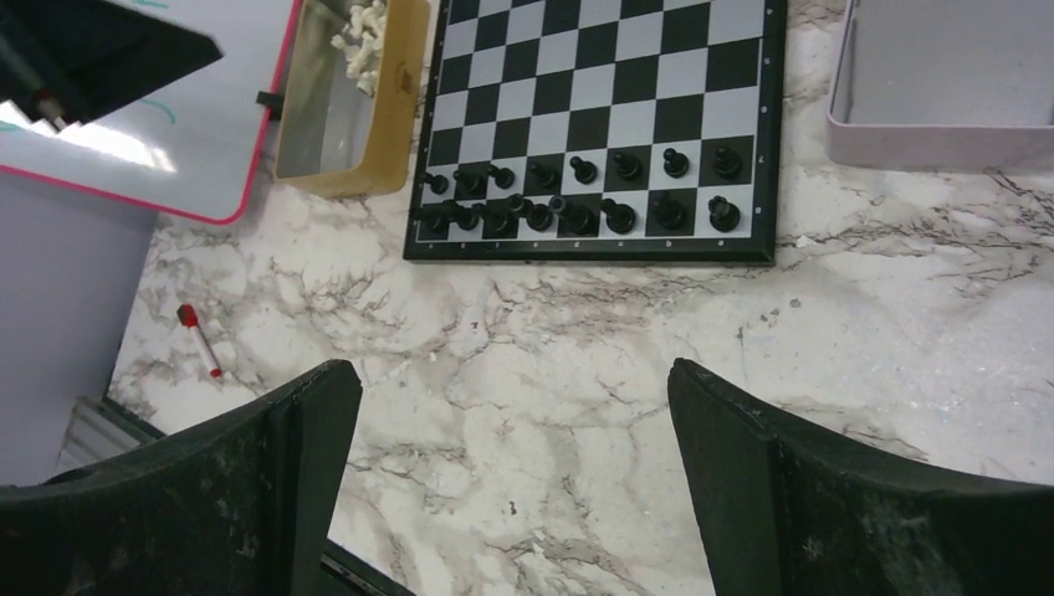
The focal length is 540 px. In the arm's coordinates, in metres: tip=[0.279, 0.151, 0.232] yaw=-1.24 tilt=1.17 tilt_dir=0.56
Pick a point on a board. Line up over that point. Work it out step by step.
Board: at (587, 80)
Spot straight below the gripper: (689, 402)
Error right in the image ≈ -0.049 m
Error up in the image ≈ 0.228 m
Image right, in the arm's axes = (cos(yaw), sin(yaw)) = (cos(-1.24), sin(-1.24)) = (0.325, -0.946)
Image up, in the arm's axes = (-sin(yaw), cos(yaw)) = (0.946, 0.325)
Move = error right × image right + error up × image up = -0.049 × (0.325, -0.946) + 0.228 × (0.946, 0.325) = (0.200, 0.120) m
Target = tip + move = (0.279, 0.151) + (0.200, 0.120) = (0.479, 0.271) m
Distance to move = √(0.200² + 0.120²) = 0.233 m
Lined up before moving (within 0.02 m)? 0.233 ≥ 0.02, so no
